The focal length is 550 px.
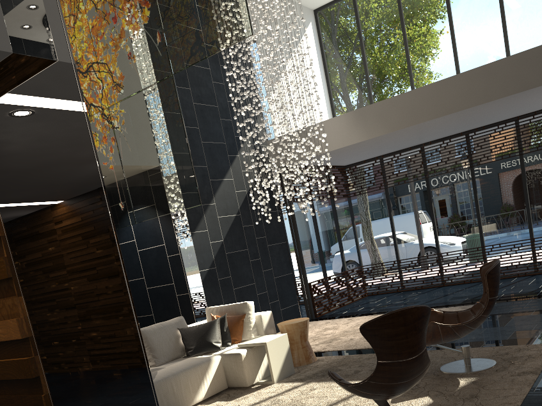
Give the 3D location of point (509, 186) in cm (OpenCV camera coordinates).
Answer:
(432, -29, 1021)

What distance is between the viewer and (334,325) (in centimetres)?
872

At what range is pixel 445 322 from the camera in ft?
16.6

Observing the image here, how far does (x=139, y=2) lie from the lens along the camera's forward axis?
2.70 m

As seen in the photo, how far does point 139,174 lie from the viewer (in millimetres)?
2789

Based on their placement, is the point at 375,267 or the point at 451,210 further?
the point at 375,267

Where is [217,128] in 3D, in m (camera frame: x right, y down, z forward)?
(-0.81, -1.10, 9.03)

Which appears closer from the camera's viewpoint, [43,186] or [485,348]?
[43,186]

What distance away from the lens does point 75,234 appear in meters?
1.42

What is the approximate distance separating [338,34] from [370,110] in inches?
135

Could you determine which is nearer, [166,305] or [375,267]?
[166,305]

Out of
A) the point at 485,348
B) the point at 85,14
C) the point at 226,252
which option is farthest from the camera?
the point at 226,252

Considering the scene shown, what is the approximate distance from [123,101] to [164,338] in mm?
3691

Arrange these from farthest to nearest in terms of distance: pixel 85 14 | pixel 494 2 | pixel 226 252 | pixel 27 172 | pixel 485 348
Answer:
pixel 494 2 → pixel 226 252 → pixel 485 348 → pixel 85 14 → pixel 27 172

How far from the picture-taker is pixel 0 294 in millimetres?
1302

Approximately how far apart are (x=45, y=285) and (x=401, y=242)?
10.6m

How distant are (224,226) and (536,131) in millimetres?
5644

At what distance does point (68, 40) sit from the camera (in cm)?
157

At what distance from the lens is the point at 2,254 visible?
4.19 ft

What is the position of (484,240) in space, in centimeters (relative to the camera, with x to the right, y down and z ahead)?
(403, 70, 1046)

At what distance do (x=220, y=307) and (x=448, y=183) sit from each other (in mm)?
6078

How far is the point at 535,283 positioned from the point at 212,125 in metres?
5.78

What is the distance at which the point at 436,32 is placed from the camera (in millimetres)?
10949
